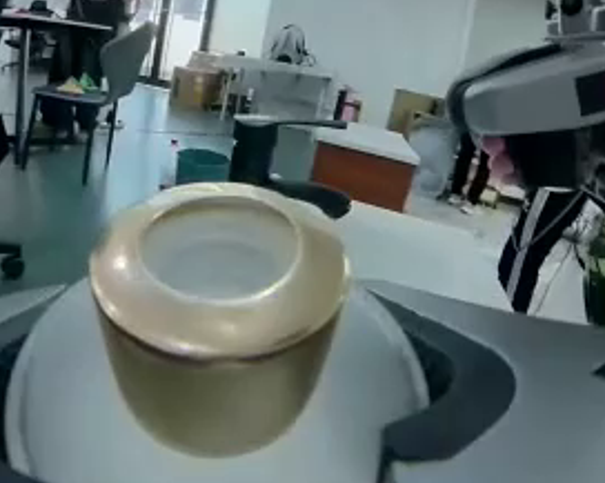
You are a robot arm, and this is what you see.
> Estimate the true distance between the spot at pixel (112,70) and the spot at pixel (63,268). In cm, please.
77.1 cm.
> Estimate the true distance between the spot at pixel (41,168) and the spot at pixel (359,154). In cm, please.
140.1 cm.
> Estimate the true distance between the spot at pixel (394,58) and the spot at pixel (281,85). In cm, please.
119.6 cm.
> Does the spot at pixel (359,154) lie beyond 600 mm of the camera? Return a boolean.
True
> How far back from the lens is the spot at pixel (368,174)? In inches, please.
48.4 in.
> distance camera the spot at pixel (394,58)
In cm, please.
305.5 cm.
